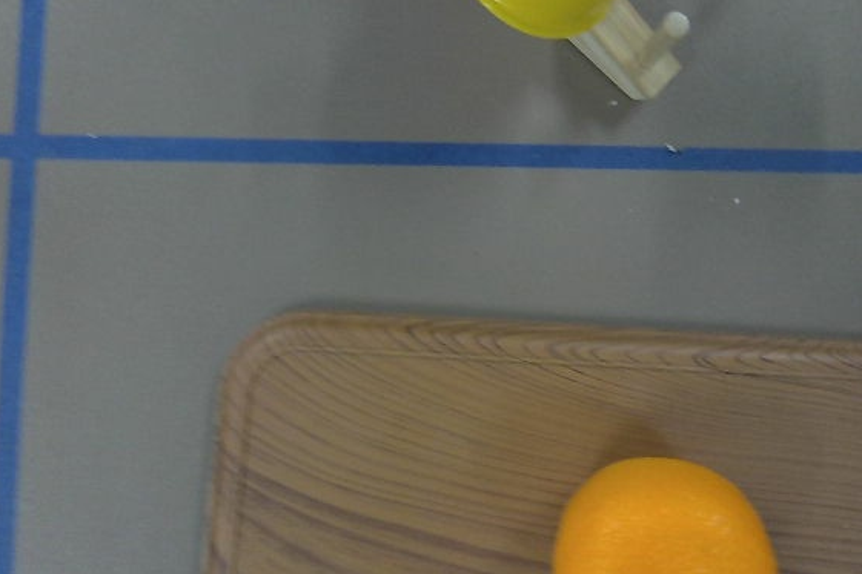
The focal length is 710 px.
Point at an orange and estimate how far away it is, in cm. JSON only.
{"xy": [655, 528], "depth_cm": 22.7}
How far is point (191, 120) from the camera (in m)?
0.279
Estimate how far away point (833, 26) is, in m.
0.299
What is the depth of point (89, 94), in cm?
27.7
